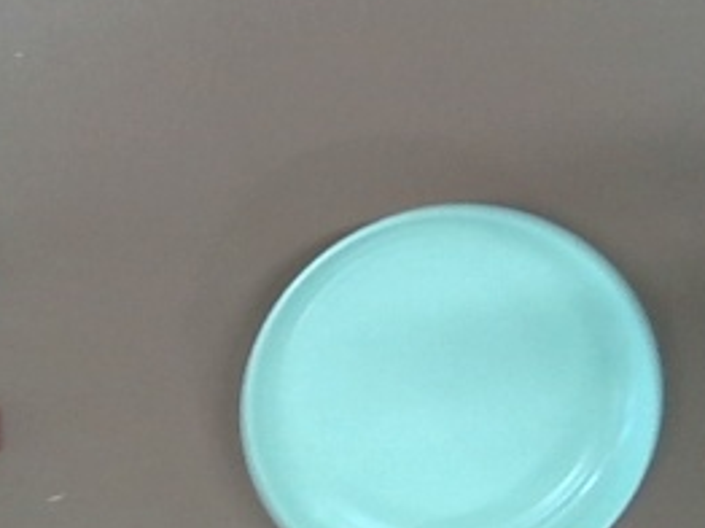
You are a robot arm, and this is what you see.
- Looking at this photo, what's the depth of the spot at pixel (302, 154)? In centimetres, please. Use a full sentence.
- Relative to the camera, the spot at pixel (302, 154) sits at a depth of 49.3cm.
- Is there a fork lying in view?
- No, there's no fork.
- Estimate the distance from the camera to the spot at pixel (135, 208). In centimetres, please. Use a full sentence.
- From where the picture was taken, the spot at pixel (135, 208) is about 49.5cm away.
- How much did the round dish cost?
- I can't tell that from a photo.
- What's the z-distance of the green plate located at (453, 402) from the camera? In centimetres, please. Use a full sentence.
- In camera coordinates, the green plate located at (453, 402) has a depth of 52.2cm.
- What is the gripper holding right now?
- Nothing that I can see.
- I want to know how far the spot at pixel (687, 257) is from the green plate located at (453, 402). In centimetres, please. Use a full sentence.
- In the real scene, the spot at pixel (687, 257) and the green plate located at (453, 402) are separated by 13.3cm, point to point.
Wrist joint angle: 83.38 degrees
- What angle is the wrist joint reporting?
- 83.38 degrees
